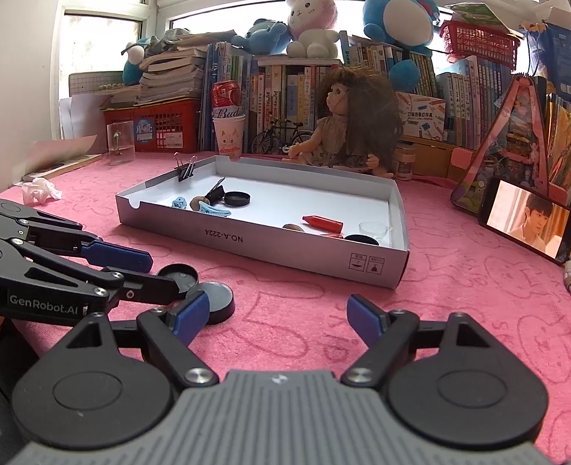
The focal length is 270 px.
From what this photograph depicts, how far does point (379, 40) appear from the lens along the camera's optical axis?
0.517 meters

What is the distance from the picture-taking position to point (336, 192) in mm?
408

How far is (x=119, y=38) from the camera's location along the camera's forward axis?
681 mm

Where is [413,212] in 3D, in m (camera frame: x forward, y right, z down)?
(0.367, 0.183, -0.028)

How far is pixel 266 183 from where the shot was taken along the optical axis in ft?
1.401

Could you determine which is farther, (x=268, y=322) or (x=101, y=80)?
(x=101, y=80)

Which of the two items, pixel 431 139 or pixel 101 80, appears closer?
pixel 431 139

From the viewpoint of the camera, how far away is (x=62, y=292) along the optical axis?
8.8cm

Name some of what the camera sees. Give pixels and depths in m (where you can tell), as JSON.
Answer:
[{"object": "white box tray", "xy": [269, 240], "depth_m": 0.221}, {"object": "crumpled tissue", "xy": [39, 190]}]

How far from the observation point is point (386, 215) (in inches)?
13.31

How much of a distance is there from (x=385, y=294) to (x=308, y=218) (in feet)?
0.425

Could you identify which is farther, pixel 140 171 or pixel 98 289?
pixel 140 171

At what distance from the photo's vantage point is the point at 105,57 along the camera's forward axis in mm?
659

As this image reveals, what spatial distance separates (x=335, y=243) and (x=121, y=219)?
0.236 m

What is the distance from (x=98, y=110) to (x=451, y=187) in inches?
40.25

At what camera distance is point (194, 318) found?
0.109 meters

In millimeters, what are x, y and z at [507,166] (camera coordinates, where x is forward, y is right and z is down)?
(318, 347, -102)

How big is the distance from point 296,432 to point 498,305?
23.3 centimetres
